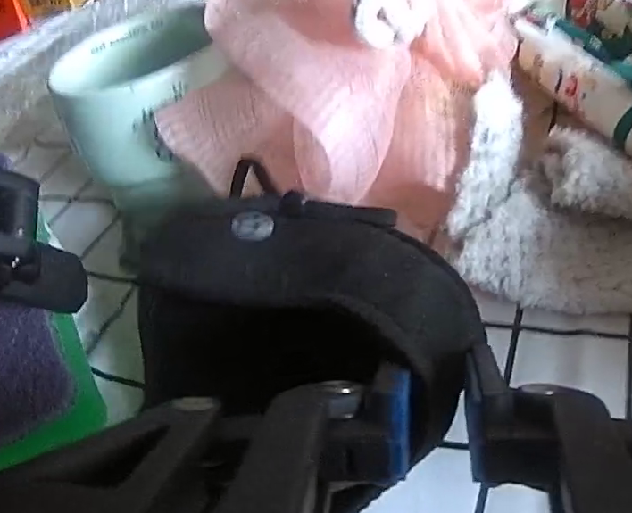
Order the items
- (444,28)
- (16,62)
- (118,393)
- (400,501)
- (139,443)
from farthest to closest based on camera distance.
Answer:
(16,62) → (118,393) → (444,28) → (400,501) → (139,443)

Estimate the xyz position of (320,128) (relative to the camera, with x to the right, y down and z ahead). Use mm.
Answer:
(1, -37, 188)

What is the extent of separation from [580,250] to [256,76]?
4.67 inches

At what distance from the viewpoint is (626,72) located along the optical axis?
8.79 inches

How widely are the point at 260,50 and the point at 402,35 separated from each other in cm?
4.6

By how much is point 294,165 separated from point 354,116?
0.128 feet

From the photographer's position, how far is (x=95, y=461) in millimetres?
82

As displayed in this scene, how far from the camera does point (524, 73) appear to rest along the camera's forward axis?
258mm

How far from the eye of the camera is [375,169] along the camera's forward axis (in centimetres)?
19.8

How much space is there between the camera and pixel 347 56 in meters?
0.19

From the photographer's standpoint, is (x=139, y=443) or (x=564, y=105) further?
(x=564, y=105)

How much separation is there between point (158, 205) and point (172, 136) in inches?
1.90

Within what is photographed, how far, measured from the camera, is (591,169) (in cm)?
20.5

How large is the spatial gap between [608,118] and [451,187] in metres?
0.07

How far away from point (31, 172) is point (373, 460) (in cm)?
32.4

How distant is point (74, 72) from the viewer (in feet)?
0.92

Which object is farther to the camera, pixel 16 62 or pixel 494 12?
pixel 16 62

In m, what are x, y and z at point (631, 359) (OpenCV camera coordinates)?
(0.096, 0.033, 0.187)

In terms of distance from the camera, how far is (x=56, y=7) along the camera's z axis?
2.01 metres

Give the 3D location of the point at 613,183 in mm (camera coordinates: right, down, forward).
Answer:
(97, -23, 202)

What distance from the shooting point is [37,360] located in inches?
6.64

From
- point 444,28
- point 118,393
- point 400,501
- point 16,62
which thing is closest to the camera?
point 400,501

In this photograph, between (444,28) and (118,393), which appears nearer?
(444,28)
